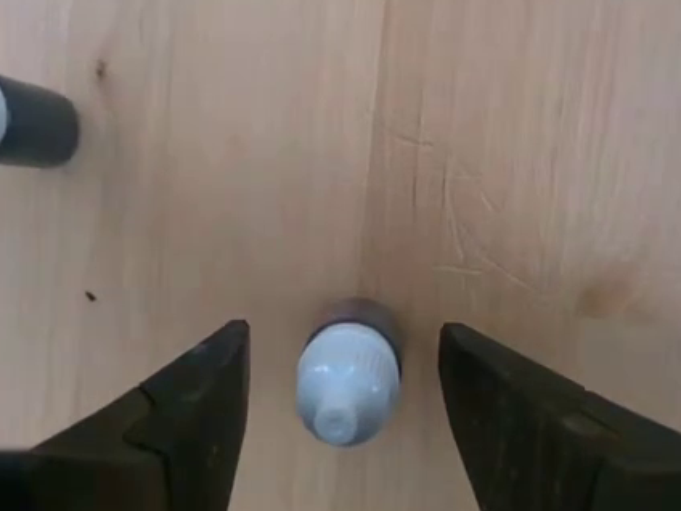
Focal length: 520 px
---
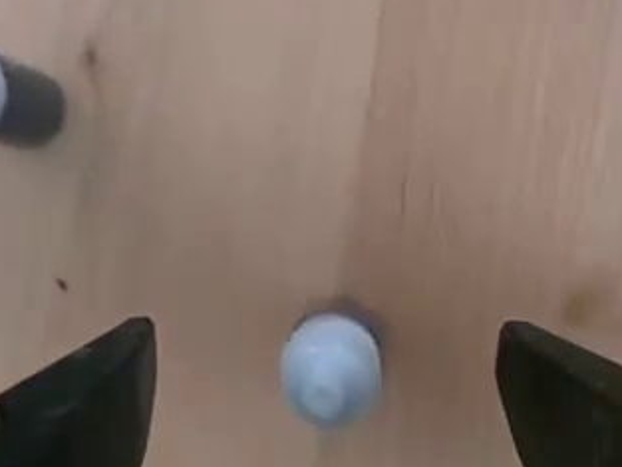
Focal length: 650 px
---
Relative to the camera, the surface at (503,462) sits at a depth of 14 cm.
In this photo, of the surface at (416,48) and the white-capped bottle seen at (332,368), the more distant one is the surface at (416,48).
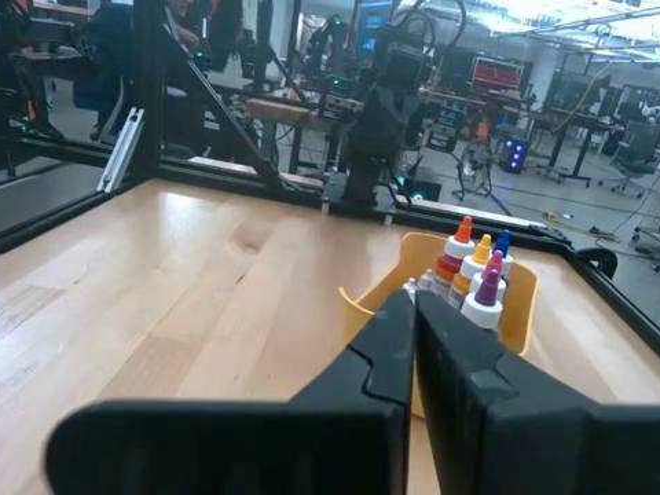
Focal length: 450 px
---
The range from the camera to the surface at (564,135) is 412 cm.
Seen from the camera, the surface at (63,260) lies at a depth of 47 cm.
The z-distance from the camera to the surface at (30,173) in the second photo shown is 15 cm.
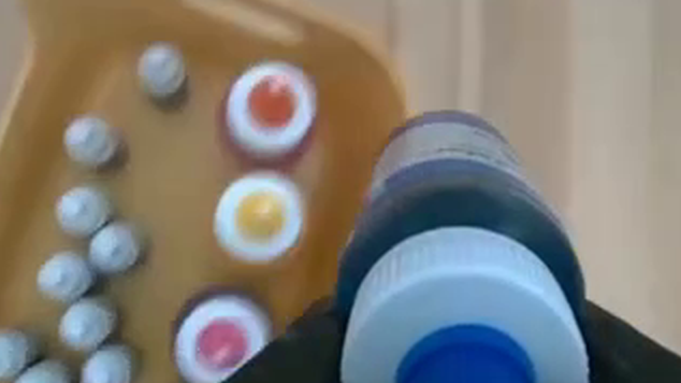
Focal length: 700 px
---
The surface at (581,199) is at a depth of 34 cm.
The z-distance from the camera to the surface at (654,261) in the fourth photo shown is 35 cm.
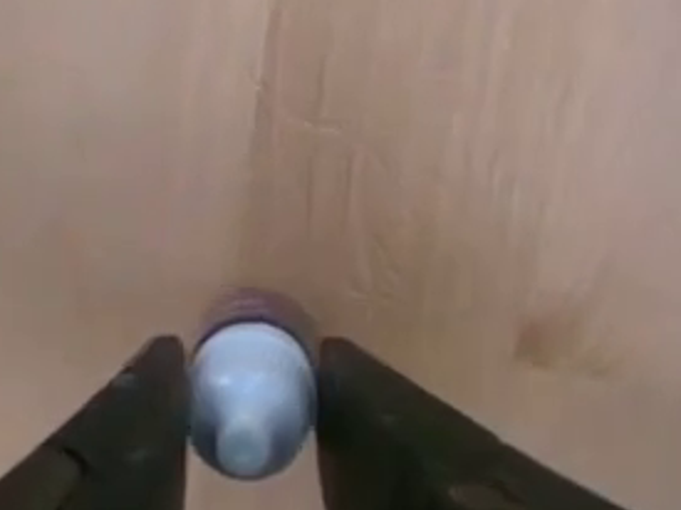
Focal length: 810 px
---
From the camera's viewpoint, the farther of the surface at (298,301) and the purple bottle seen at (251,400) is the surface at (298,301).
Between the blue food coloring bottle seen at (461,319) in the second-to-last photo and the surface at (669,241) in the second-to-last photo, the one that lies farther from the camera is the surface at (669,241) in the second-to-last photo.
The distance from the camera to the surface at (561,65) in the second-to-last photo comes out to 35 cm.
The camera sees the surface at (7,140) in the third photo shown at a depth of 78 cm.
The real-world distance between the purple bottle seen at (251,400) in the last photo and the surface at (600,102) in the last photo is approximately 7 cm.
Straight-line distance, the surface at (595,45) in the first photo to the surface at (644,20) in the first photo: 1 cm.
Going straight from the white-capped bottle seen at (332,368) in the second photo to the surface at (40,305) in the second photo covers 9 cm.
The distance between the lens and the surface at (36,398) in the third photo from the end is 31 cm.
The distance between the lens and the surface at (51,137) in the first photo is 11 cm.
